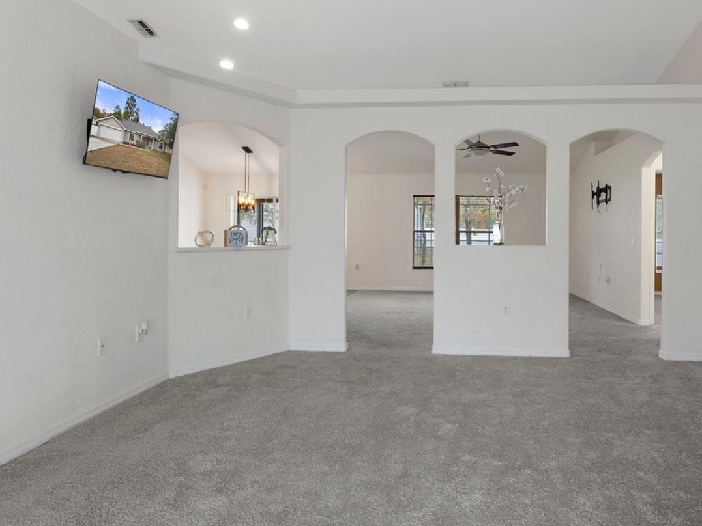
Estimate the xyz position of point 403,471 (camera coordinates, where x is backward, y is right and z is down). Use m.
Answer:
(-2.61, 0.28, 1.08)

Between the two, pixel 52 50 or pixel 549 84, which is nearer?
pixel 52 50

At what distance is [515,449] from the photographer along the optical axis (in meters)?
2.83

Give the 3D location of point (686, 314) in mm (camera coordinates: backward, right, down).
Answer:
(-4601, 3316, 508)

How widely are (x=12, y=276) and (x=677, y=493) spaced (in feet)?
11.8

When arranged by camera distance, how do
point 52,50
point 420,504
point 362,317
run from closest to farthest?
point 420,504, point 52,50, point 362,317

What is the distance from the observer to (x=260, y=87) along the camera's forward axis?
4747mm

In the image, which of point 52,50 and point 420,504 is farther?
point 52,50

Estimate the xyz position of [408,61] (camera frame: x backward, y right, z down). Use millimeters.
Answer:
(-5568, 670, -2309)

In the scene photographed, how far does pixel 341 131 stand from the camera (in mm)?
5198

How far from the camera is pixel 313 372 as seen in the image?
4.56 m

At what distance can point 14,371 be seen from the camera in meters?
2.98

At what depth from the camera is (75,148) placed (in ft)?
11.2

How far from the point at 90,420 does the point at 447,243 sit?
3.34 meters

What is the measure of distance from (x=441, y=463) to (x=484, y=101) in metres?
3.51

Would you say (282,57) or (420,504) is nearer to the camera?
(420,504)

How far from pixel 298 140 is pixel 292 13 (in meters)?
1.22

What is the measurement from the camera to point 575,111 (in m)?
4.74

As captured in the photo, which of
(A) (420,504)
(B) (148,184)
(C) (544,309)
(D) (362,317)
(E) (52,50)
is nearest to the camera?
(A) (420,504)

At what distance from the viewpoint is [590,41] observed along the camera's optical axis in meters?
4.88

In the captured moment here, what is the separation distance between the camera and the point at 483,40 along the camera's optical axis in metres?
5.01

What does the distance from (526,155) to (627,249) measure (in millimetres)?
3408

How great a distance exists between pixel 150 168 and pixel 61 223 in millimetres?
847
